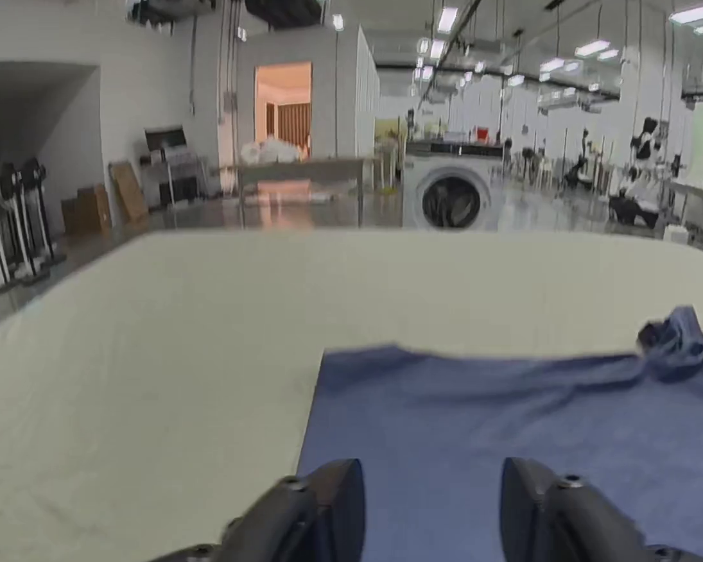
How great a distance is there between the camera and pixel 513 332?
0.474 meters

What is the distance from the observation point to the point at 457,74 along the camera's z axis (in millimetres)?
6815

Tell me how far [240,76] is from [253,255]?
6.852 metres

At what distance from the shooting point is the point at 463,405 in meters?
0.340

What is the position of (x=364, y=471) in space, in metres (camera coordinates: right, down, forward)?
(0.006, 0.160, 0.280)

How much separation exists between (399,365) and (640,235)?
15.190 ft

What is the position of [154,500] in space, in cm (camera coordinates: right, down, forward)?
(-18.0, 18.0, 25.1)

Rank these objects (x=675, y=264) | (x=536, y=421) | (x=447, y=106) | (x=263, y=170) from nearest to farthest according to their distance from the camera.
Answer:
(x=536, y=421) → (x=675, y=264) → (x=263, y=170) → (x=447, y=106)

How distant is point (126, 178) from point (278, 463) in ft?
18.793

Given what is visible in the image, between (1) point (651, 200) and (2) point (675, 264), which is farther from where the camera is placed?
(1) point (651, 200)

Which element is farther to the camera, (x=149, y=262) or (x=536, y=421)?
(x=149, y=262)

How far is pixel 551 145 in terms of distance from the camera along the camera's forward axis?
6.782 metres

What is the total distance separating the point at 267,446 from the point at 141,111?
6322mm

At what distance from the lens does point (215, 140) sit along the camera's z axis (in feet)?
19.482

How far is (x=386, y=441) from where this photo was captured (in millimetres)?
310

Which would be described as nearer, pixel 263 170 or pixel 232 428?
pixel 232 428

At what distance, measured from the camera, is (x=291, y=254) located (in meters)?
0.854

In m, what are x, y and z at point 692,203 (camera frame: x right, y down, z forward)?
(5.305, -1.401, 3.929)

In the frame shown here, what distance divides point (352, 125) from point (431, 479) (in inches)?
268.08

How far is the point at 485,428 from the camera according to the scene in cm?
30.9

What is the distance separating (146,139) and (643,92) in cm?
845.7

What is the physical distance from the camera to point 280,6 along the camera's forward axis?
4748 millimetres

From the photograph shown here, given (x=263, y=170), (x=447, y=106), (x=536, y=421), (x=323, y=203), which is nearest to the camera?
(x=536, y=421)
